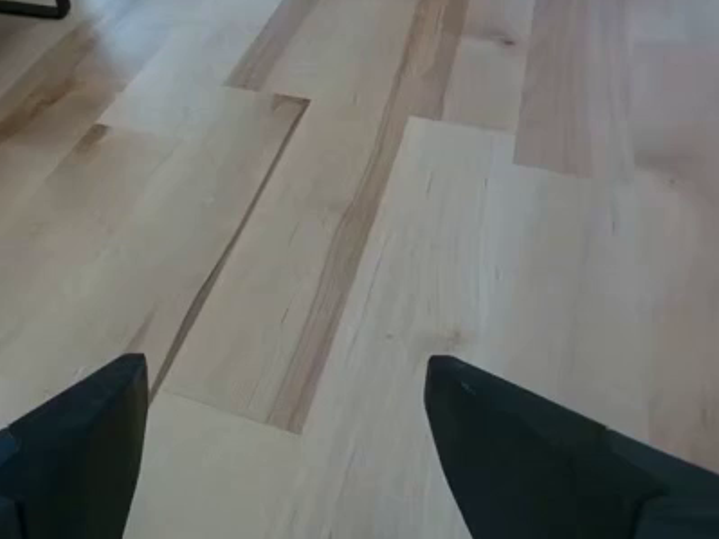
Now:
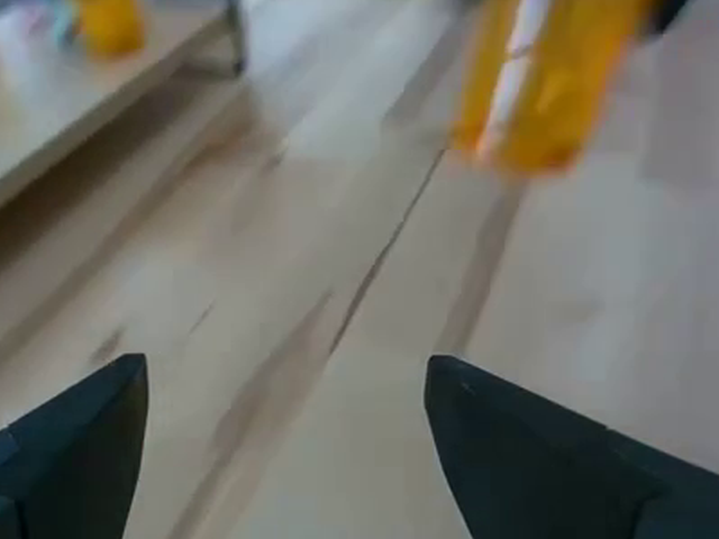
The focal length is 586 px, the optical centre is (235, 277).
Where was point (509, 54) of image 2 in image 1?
moved
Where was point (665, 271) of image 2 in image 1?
[544, 286]
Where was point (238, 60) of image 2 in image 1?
out of view
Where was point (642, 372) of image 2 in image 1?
hidden
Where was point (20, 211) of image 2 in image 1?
out of view
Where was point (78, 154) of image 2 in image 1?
out of view
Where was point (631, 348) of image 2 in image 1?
hidden
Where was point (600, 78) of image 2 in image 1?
moved
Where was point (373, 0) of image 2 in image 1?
out of view
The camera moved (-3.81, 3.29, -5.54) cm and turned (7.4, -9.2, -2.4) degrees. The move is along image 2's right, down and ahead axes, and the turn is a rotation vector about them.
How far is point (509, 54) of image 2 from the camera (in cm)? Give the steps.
In image 1: it moved, so can't triangulate
Estimated depth ≈ 15.6 cm
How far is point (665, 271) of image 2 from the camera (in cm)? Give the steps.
In image 1: (544, 286)
Lens distortion: small
Without the rotation = (544, 286) rotated by (-7.4, 9.2, 2.4) degrees = (679, 384)
Shift in y = 384 - 271 = 113 px
Pixels from centre = 384 - 277 = 107 px
Depth = (focal length · move down - pixels from centre · move ahead) / shift = (586 · 3.29 - 107 · (-5.54)) / 113 = (1927.94 - (-592.78)) / 113 = 2520.72 / 113 = 22.3 cm
